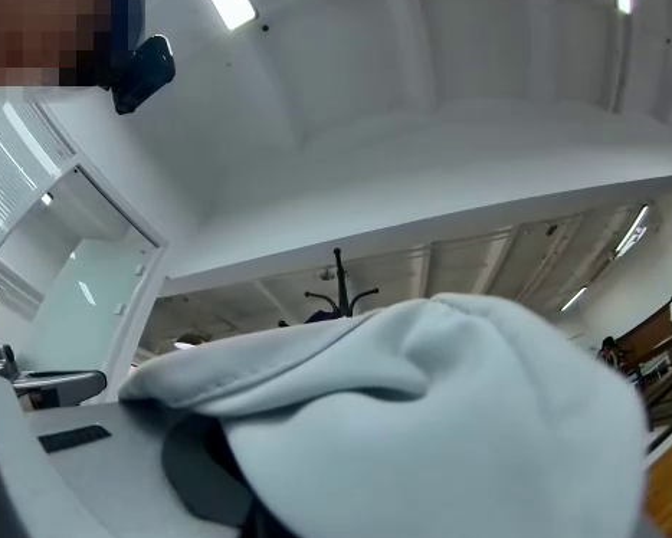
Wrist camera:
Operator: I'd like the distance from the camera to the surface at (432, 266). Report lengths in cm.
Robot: Estimated at 392.1 centimeters.
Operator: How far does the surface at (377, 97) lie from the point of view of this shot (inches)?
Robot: That's 73.1 inches.
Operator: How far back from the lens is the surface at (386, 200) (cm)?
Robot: I'd estimate 134.1 centimeters.
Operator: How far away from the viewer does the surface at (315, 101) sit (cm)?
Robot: 184.7 centimeters or so.
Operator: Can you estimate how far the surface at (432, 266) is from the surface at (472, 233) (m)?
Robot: roughly 2.859 meters
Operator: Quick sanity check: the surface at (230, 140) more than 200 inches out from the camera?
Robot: no
